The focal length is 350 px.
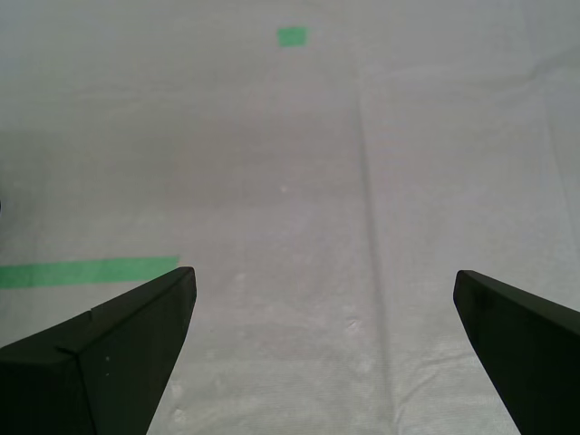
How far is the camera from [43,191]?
0.296 m

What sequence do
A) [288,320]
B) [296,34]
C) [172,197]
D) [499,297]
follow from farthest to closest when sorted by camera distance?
[296,34], [172,197], [288,320], [499,297]

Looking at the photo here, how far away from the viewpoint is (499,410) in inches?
10.33

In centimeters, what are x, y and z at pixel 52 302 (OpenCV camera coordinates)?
(-19.6, 6.6, 27.7)

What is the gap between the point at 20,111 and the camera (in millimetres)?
313

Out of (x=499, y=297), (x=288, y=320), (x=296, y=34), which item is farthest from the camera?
(x=296, y=34)

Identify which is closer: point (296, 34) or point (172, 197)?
point (172, 197)

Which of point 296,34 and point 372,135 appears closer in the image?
point 372,135

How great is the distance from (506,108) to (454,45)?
0.077m

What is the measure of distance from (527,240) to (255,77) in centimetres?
27.7

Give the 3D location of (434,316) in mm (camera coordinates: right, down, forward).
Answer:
(110, 77, 277)

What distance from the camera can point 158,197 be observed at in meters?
0.296

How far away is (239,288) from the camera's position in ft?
0.920

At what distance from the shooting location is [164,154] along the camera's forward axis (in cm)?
30.4

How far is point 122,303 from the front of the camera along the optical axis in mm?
77

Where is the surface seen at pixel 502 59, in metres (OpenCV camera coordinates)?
(0.195, -0.152, 0.327)

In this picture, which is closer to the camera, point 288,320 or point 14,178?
point 288,320

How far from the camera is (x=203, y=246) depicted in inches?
11.32

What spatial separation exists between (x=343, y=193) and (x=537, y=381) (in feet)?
0.756

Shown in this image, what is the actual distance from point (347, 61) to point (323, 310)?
0.744 feet

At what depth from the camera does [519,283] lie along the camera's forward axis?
0.283 m

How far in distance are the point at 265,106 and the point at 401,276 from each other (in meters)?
0.189

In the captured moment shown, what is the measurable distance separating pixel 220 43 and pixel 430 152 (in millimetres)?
219
